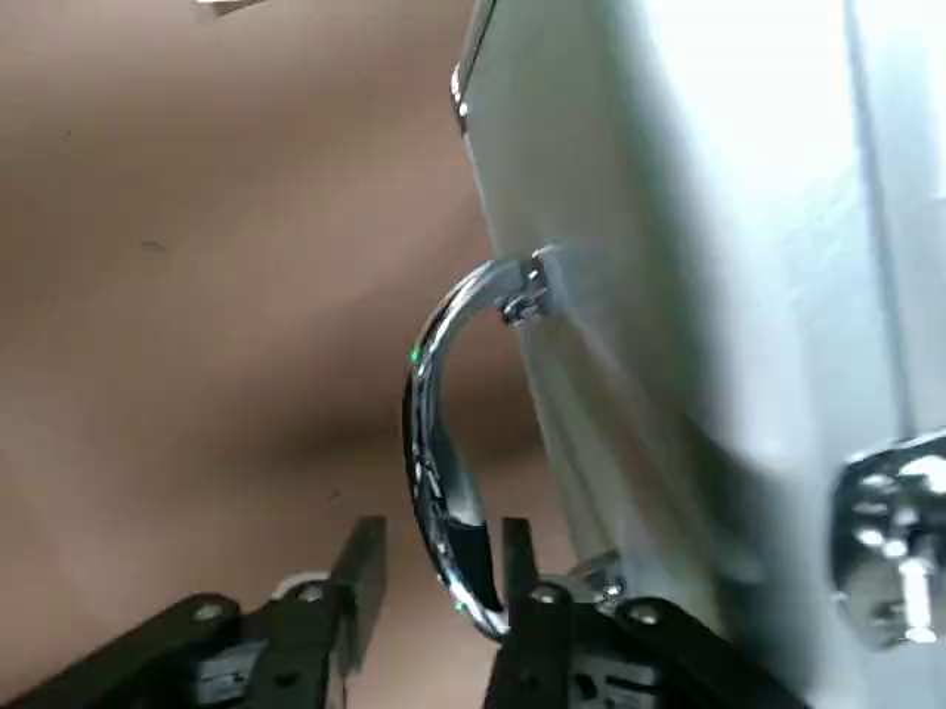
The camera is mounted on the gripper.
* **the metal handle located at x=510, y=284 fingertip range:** 8cm
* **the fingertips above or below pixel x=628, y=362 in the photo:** below
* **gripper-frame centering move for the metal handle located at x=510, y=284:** 2cm right, 7cm up
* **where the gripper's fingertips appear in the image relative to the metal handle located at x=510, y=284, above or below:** below
